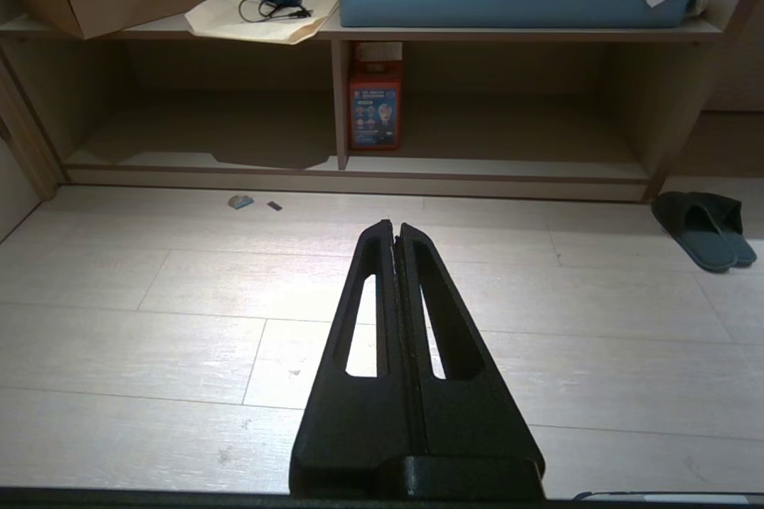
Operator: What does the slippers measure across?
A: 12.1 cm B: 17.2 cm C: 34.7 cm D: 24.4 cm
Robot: B
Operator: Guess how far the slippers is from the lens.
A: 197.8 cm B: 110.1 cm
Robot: B
